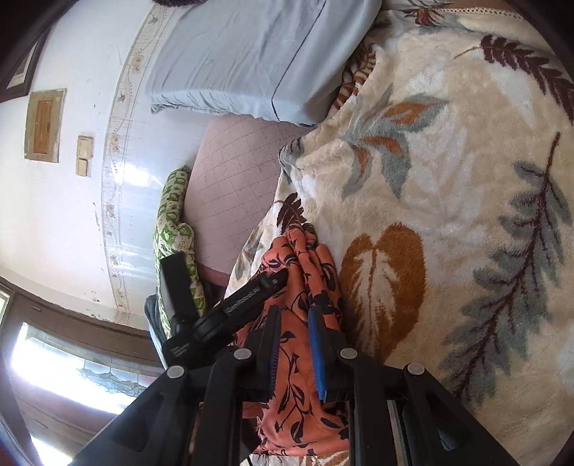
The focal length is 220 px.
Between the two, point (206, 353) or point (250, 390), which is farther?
point (206, 353)

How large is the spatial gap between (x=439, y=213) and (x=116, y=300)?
5.078 ft

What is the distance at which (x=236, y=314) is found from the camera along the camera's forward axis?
18.0cm

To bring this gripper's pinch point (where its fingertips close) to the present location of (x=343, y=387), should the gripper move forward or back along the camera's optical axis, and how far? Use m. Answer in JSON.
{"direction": "back", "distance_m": 0.066}

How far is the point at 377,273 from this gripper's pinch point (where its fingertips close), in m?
0.095

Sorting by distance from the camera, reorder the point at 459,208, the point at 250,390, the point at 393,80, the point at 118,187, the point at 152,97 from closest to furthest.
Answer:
the point at 250,390
the point at 459,208
the point at 393,80
the point at 152,97
the point at 118,187

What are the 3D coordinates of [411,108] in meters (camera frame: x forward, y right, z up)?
(0.152, 0.114, 0.137)

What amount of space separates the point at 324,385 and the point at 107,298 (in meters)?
1.539

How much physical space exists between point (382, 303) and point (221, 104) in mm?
376

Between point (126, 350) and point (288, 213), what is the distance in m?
1.370

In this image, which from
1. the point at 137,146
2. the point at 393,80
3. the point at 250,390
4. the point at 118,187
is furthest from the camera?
the point at 118,187

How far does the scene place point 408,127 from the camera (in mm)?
159

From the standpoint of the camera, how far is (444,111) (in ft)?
0.412

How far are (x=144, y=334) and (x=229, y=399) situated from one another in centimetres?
148.8

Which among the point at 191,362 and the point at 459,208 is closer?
the point at 459,208

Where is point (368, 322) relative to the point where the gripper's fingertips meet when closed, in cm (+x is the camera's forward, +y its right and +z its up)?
(5.2, 6.8, -2.6)

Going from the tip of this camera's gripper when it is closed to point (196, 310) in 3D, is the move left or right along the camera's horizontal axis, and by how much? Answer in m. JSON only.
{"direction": "left", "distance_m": 0.088}

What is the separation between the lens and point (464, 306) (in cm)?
10.7

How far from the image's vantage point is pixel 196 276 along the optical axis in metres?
0.572

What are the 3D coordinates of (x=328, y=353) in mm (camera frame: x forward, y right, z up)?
(79, 14, -39)

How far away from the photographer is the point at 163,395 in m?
0.050

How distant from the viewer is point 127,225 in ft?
2.486

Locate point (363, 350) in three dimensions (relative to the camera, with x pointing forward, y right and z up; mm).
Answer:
(176, 65, -88)

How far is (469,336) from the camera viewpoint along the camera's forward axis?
3.85 inches

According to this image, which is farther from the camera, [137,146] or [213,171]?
[137,146]

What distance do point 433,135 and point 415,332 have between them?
16.2cm

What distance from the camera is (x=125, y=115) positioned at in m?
0.479
